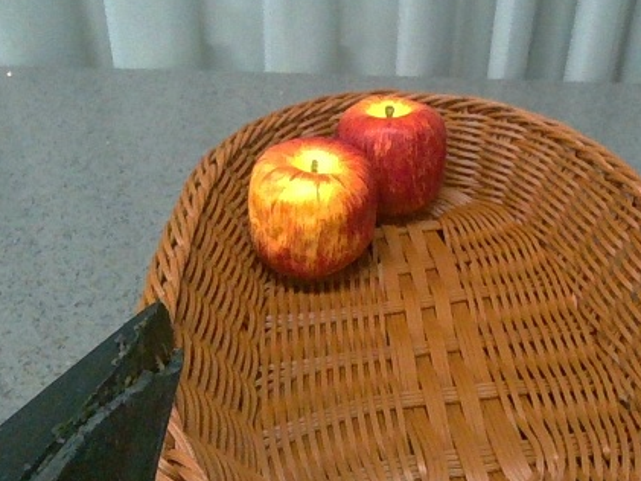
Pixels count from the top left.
The fingertips would draw even with the basket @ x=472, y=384 after a forward move of 11.0 cm.
The red apple @ x=401, y=133 appears at a camera distance of 34.2 cm.
To reach the basket, the hand has to go right.
In the wrist view, the vertical jog that puts the tool tip in line with the basket is 14.0 cm down.
